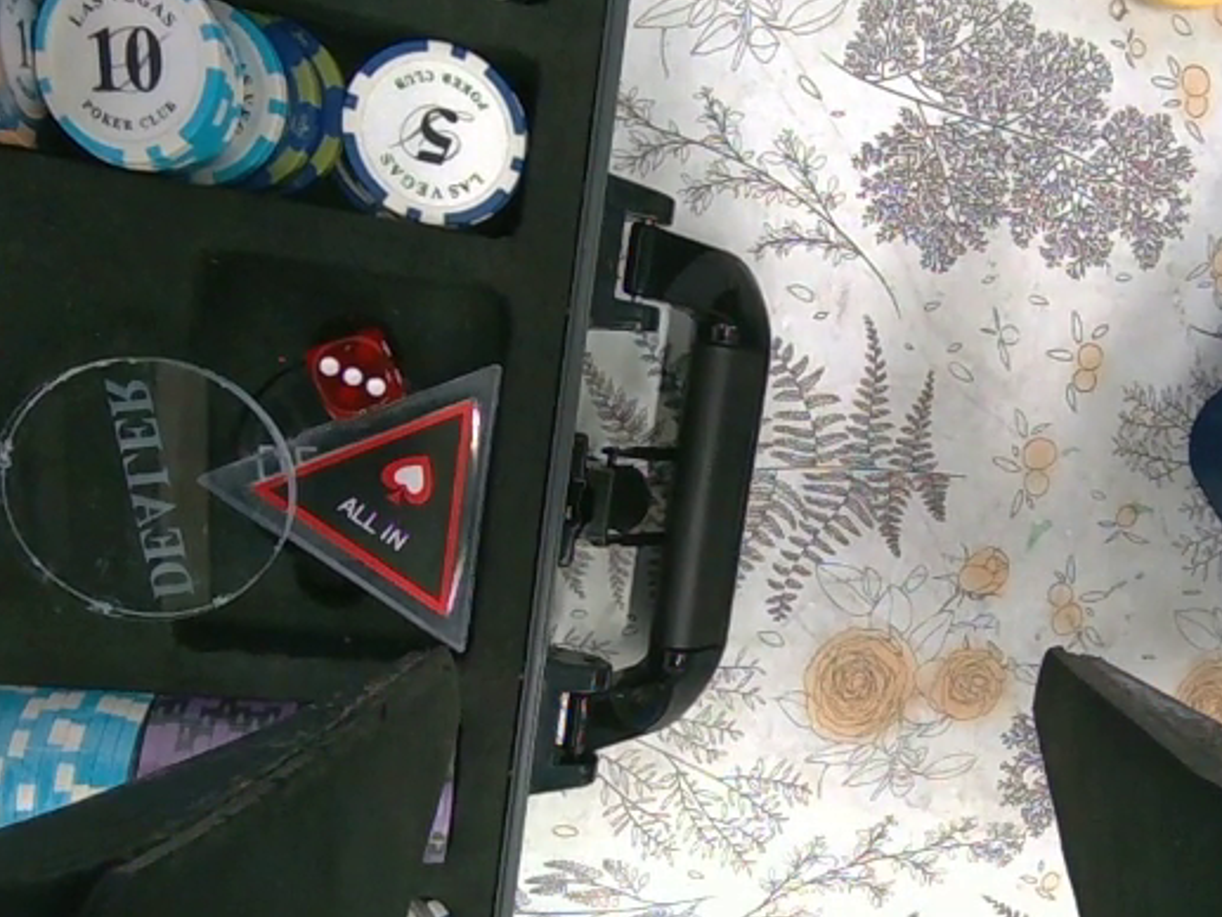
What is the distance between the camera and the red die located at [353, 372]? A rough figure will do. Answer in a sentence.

Seen from the camera, the red die located at [353, 372] lies at a depth of 23 cm.

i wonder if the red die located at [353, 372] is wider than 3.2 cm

no

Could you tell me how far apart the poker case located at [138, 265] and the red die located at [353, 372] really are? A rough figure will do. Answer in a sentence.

As the crow flies, the poker case located at [138, 265] to the red die located at [353, 372] is 5 cm.

